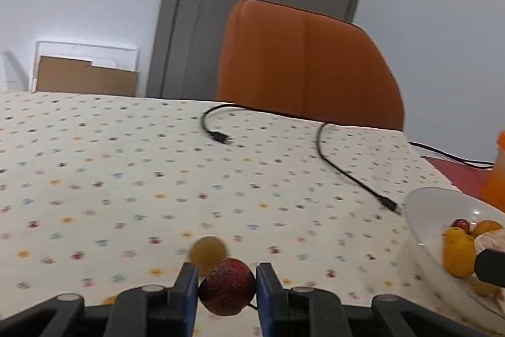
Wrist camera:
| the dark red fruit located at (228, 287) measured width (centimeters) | 2 |
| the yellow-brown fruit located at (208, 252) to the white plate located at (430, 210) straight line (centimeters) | 24 |
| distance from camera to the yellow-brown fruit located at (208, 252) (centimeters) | 24 |
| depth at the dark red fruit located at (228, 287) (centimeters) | 14 |
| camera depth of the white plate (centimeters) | 35 |
